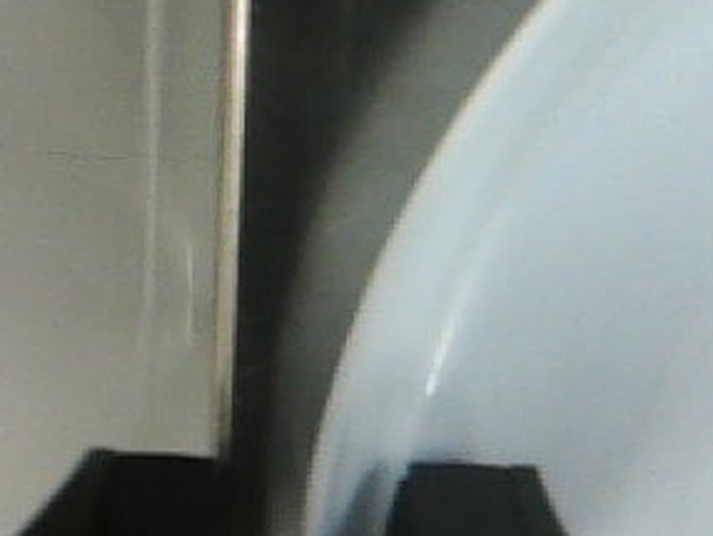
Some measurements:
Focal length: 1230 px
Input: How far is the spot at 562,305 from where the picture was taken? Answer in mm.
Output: 120
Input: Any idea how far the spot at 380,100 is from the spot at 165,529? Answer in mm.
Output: 46
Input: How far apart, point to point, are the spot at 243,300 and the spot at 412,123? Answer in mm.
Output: 23
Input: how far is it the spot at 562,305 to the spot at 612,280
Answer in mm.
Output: 5
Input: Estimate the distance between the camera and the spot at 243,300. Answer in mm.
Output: 117
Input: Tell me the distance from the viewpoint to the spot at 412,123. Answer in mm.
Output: 117
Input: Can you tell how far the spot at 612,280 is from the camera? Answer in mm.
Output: 121
